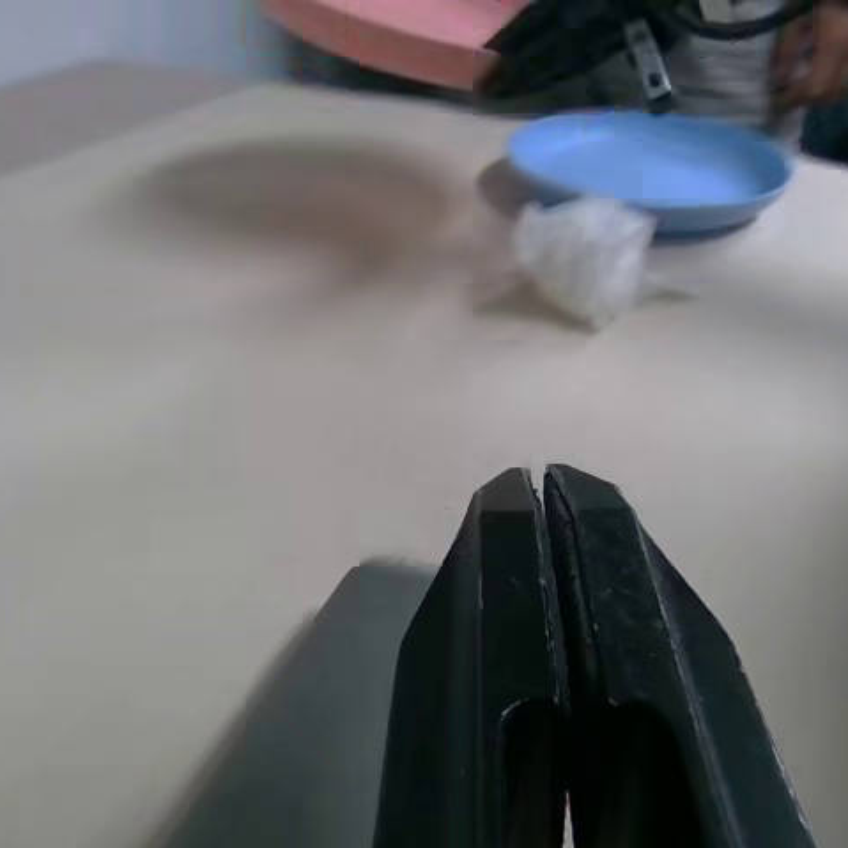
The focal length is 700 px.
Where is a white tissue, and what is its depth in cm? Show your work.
Location: (581, 248)
Endpoints: (513, 246), (644, 270)
Span in pixels = sqrt((644 - 513)^2 + (270 - 246)^2) = 133 px
Real span ≈ 6.5 cm
Depth = focal length * real span / span in pixels = 700 * 6.5 / 133 = 34.2 cm
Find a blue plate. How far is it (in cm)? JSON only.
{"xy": [707, 176], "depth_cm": 49.1}
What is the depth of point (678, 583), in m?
0.07
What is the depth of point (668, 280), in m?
0.37
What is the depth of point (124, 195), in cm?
42.8
